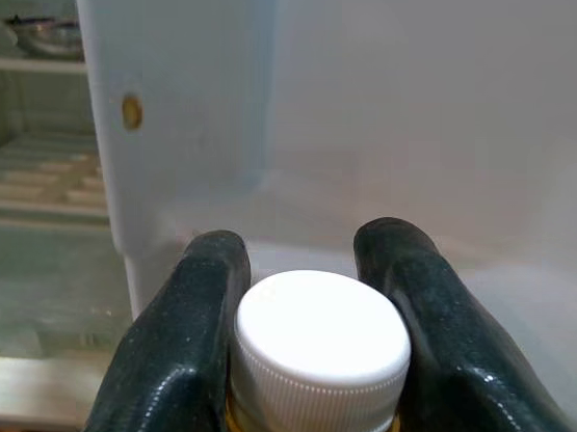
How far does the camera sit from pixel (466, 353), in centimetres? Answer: Looks like 5.7 centimetres.
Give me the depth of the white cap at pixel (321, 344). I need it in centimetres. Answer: Around 6.1 centimetres.
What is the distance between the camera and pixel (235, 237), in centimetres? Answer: Somewhere near 9.0 centimetres.
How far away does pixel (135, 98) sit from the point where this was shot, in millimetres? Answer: Close to 174 millimetres.
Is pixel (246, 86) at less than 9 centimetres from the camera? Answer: Nope.
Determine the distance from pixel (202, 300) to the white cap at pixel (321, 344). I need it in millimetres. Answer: Best guess: 20 millimetres.
